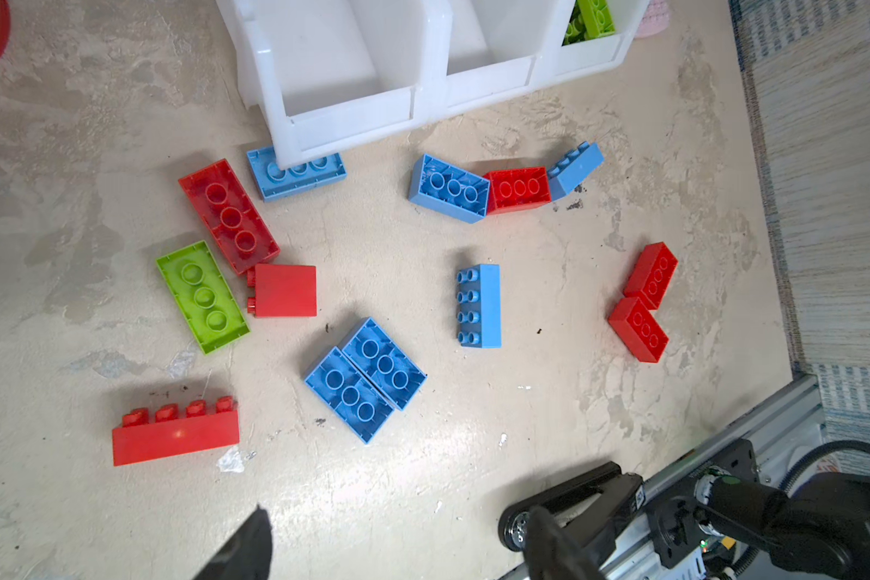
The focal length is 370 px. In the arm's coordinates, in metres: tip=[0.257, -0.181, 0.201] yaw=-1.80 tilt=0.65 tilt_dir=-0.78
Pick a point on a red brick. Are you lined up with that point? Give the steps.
Red brick: pixel (175, 433)
Spot straight below the gripper: (298, 412)
Offset right in the image ≈ -0.073 m
Offset up in the image ≈ -0.003 m
Image right, in the arm's axes = (cos(yaw), sin(yaw)) = (cos(-1.80), sin(-1.80)) = (-0.227, -0.974)
Image up, in the arm's axes = (-sin(yaw), cos(yaw)) = (0.974, -0.227)
Move = offset right × image right + offset up × image up = -0.073 × (-0.227, -0.974) + (-0.003) × (0.974, -0.227) = (0.014, 0.072) m
New position = tip + move = (0.257, -0.181) + (0.014, 0.072) = (0.271, -0.109) m
Length of the move = √(0.014² + 0.072²) = 0.073 m
Lined up (within 0.02 m)? 0.073 ≥ 0.02, so no
